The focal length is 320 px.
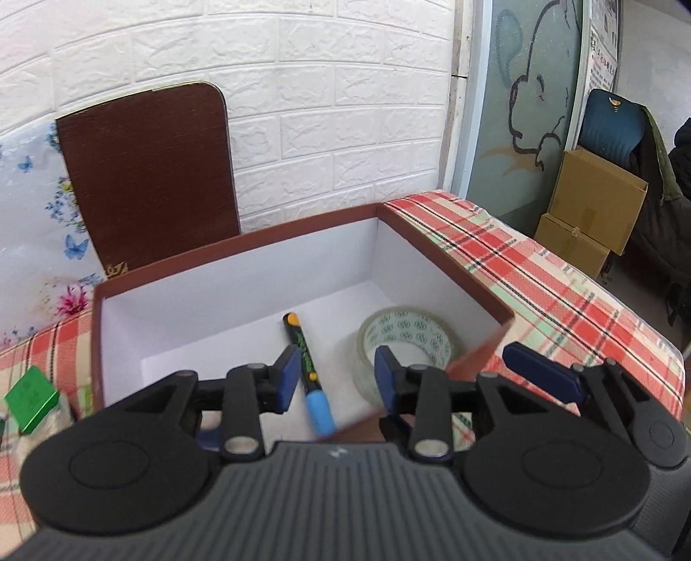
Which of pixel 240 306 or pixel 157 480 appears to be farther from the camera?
pixel 240 306

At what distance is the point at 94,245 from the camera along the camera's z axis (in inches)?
12.36

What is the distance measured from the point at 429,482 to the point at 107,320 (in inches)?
9.95

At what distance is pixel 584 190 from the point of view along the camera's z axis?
905 mm

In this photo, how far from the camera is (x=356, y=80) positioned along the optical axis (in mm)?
447

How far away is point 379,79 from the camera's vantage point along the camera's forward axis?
0.469 meters

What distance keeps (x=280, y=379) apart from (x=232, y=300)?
20.7 centimetres

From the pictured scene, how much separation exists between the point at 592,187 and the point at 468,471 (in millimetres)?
1286

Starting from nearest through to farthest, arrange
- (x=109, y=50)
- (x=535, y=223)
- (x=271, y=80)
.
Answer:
(x=109, y=50), (x=271, y=80), (x=535, y=223)

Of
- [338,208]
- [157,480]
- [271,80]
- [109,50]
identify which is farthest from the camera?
[338,208]

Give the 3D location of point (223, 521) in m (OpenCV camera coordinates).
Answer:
(-0.019, 0.040, 0.040)

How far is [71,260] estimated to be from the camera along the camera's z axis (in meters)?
0.300

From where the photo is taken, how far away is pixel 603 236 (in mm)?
885

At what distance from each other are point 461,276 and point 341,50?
0.392 meters

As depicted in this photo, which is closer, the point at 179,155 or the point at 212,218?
the point at 179,155

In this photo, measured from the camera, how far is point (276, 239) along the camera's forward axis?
280mm

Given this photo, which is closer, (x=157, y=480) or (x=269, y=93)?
(x=157, y=480)

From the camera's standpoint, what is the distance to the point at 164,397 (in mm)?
79

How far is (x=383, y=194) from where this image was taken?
0.618 metres

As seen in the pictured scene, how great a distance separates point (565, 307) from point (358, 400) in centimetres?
30.7

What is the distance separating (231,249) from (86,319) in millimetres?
235

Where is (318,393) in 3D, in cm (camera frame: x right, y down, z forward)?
(-1.3, 9.1, 24.8)

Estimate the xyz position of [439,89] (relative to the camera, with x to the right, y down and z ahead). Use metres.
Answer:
(0.215, -0.394, 0.560)
